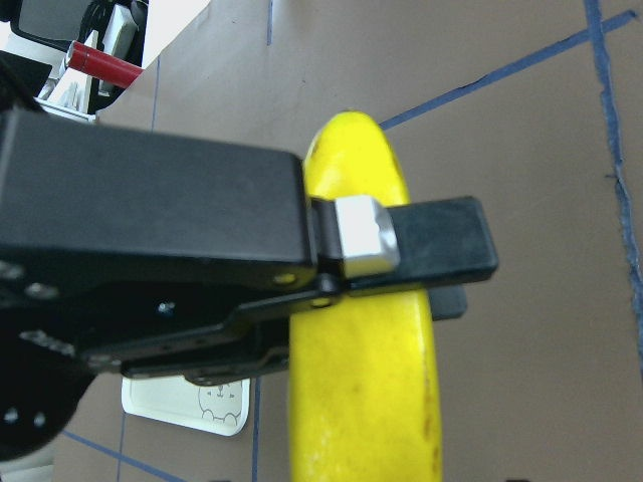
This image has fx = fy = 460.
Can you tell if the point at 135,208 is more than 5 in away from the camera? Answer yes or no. No
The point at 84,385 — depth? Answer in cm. 14.5 cm
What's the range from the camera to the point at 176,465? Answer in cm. 65.5 cm
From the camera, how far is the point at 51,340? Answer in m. 0.122 m
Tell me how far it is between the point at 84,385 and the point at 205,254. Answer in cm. 8.6 cm
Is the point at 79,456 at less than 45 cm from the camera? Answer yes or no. No
